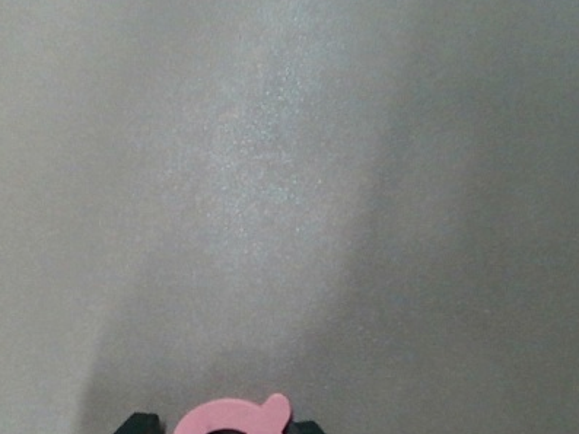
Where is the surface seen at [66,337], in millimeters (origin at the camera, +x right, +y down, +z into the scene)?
(-64, 34, 156)

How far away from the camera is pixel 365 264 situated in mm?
160

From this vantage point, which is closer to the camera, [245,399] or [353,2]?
[245,399]

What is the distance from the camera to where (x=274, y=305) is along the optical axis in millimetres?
158

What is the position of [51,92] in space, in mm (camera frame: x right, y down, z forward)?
(-75, -39, 177)

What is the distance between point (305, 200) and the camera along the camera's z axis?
16.6cm

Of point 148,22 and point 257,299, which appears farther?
point 148,22

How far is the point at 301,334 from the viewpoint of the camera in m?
0.15

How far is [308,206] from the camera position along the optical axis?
165 millimetres

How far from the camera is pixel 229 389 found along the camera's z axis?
15.2 centimetres

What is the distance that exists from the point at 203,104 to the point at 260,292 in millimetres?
61

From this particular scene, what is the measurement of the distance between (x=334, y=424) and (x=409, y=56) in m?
0.11

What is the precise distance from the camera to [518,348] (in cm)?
15.3

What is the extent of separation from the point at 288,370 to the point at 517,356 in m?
0.06

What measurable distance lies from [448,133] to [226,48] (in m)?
0.07

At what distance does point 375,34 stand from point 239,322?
0.10 m

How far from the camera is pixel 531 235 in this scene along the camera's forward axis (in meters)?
0.16

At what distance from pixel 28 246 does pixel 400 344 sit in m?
0.11

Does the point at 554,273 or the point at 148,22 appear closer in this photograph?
the point at 554,273

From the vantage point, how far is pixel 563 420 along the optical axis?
0.15 m

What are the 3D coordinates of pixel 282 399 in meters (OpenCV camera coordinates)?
(-0.002, 0.047, 0.144)
